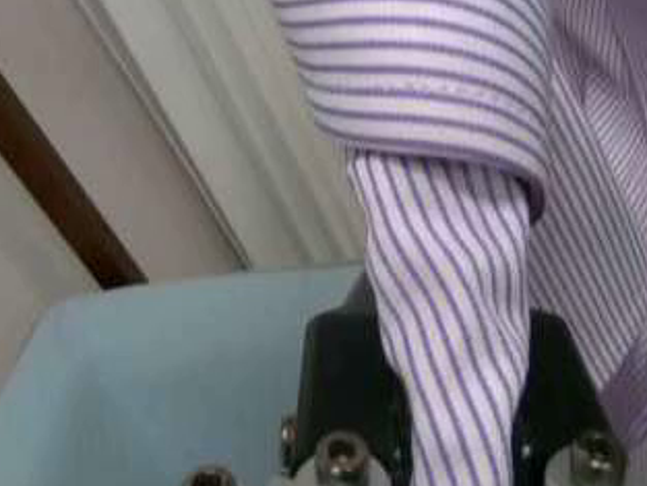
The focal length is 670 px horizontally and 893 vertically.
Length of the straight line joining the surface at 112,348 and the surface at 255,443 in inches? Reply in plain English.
That's roughly 7.1 inches.

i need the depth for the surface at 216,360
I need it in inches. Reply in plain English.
I'd say 29.1 inches.

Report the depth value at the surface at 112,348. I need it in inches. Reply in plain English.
30.4 inches or so.

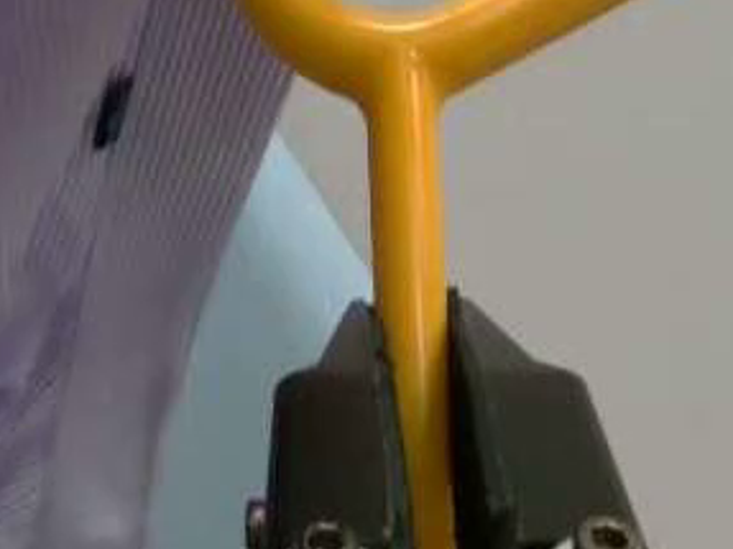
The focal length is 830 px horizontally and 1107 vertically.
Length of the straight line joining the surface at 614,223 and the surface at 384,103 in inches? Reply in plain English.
That's roughly 18.9 inches.

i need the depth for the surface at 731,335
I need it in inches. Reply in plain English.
I'd say 22.2 inches.

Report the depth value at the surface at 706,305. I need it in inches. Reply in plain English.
22.4 inches or so.

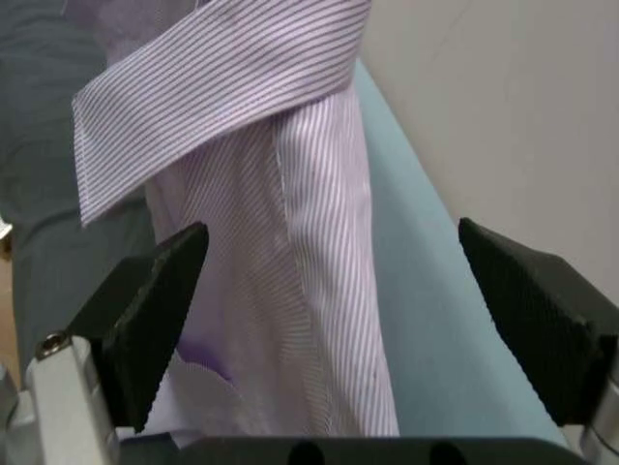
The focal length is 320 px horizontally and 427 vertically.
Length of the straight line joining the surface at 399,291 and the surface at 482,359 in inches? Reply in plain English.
That's roughly 7.1 inches.

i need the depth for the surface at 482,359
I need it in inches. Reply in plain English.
I'd say 23.1 inches.

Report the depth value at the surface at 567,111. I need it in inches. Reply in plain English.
20.5 inches or so.

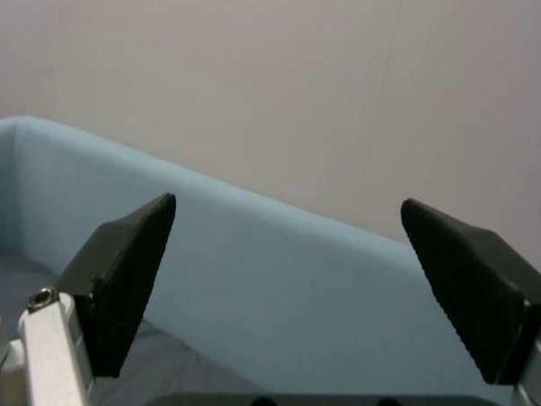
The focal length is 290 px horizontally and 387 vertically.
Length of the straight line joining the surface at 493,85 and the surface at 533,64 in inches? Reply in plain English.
That's roughly 3.3 inches.

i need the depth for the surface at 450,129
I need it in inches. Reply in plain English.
I'd say 29.8 inches.

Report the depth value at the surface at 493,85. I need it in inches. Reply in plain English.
28.6 inches or so.

